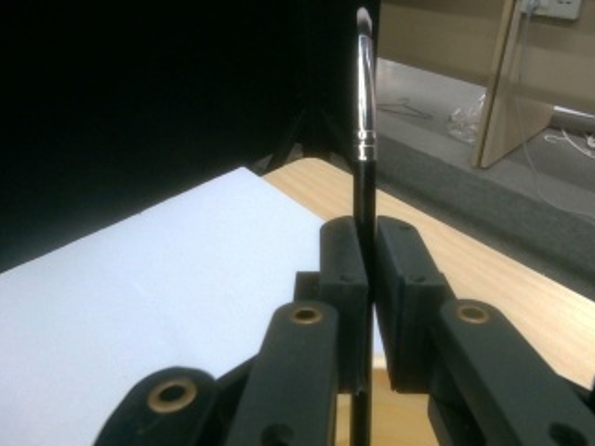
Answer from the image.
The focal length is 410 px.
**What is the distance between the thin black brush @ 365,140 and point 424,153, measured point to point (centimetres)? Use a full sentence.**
The distance of the thin black brush @ 365,140 from point 424,153 is about 185 cm.

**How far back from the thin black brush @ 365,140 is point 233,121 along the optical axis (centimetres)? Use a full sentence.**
Compared with the thin black brush @ 365,140, point 233,121 is farther from the lens by 111 cm.

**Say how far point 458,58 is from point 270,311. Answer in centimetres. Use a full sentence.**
The Euclidean distance from point 458,58 to point 270,311 measures 160 cm.

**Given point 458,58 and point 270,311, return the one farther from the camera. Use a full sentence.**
In this photo, of point 458,58 and point 270,311, the more distant one is point 458,58.

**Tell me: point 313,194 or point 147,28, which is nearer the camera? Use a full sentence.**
Of point 313,194 and point 147,28, the camera is closer to point 313,194.

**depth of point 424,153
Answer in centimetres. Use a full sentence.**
The range from the camera to point 424,153 is 182 cm.

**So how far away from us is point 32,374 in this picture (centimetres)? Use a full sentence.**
As far as I can tell, point 32,374 is 28 cm from the camera.

